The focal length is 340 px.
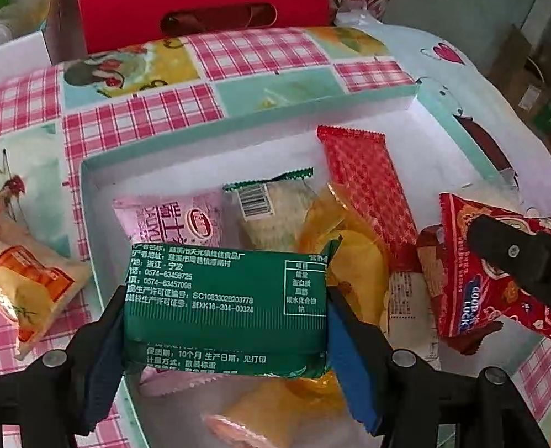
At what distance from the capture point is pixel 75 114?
222 millimetres

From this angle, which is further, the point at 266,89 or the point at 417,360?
the point at 266,89

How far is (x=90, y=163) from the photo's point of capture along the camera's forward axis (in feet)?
0.601

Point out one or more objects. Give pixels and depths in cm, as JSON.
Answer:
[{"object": "shallow white teal-rimmed box", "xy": [249, 132], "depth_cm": 23.2}, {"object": "green foil packet", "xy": [227, 304], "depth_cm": 10.3}, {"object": "orange-and-white snack bag", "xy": [15, 279], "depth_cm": 13.3}]

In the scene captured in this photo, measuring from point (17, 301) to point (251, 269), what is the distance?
12.6cm

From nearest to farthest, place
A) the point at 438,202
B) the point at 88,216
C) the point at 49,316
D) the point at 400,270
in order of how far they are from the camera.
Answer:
the point at 49,316, the point at 88,216, the point at 400,270, the point at 438,202

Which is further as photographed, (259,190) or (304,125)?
(304,125)

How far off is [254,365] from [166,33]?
1.233ft

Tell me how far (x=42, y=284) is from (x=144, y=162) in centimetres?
10.3

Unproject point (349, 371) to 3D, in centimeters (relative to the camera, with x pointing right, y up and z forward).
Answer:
(2.1, -4.0, 8.5)

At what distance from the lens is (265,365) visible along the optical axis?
101 mm

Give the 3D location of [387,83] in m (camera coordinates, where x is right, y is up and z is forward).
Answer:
(0.121, 0.143, 0.319)

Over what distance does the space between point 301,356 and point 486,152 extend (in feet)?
0.971

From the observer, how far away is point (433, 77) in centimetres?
33.5

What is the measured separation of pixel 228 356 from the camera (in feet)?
0.321

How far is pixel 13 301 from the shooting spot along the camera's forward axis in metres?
0.130

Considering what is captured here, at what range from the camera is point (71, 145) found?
0.695 ft

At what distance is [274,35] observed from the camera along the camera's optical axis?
311 mm
